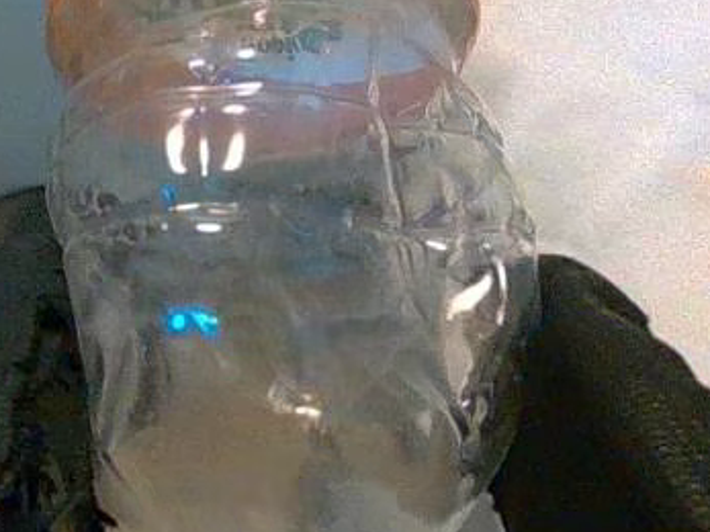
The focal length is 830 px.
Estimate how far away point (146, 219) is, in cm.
7.3
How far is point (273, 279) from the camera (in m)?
0.072
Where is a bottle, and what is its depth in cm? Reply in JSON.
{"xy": [295, 228], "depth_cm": 7.3}
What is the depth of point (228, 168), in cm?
7.3
